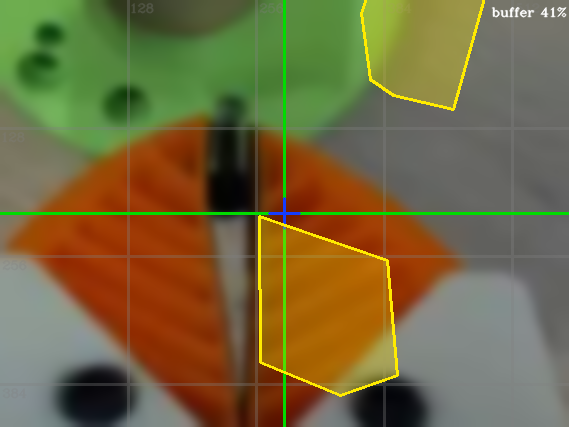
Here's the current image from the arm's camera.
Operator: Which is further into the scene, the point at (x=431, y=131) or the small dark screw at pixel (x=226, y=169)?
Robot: point at (x=431, y=131)
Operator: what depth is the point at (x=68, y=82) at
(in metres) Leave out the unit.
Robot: 0.213
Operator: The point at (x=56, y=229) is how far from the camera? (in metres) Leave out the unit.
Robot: 0.171
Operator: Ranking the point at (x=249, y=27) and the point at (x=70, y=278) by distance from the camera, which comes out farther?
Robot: point at (x=249, y=27)
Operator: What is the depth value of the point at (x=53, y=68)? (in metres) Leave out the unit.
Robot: 0.220
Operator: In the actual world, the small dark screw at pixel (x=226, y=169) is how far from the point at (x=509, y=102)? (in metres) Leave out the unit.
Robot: 0.089
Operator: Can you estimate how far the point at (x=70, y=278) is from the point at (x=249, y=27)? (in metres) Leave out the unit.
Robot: 0.075
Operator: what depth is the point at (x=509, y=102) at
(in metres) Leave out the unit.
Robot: 0.245
